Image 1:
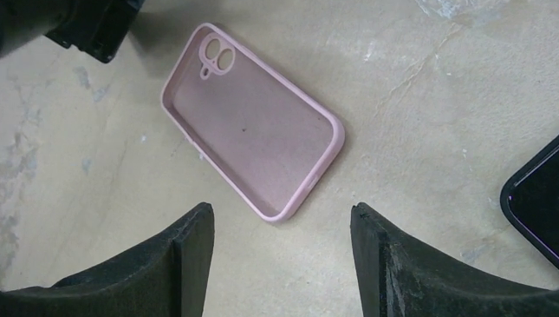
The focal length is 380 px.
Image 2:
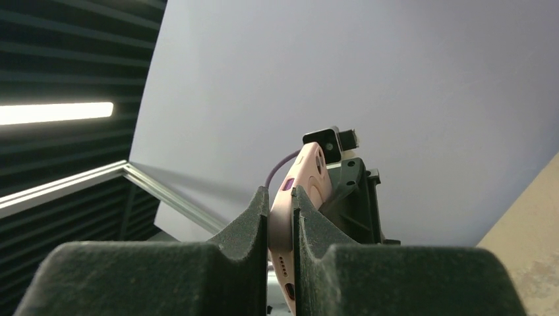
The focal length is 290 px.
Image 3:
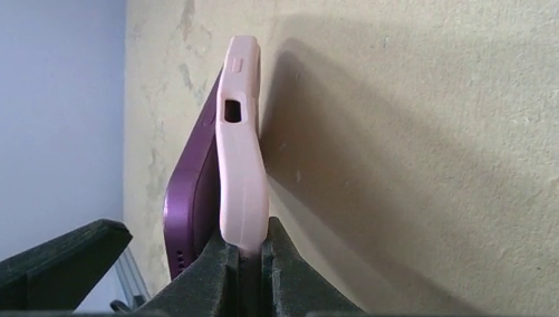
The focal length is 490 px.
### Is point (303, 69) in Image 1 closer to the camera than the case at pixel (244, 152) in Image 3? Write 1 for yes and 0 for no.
0

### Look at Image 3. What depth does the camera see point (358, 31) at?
18.7 cm

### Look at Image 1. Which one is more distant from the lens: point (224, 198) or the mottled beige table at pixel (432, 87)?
point (224, 198)

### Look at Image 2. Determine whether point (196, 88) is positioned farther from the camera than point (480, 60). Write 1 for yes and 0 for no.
1

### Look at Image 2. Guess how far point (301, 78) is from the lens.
65.4 cm

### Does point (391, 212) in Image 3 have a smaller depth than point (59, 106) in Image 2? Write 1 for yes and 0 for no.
1

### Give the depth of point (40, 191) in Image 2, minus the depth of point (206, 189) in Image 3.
60.6 cm

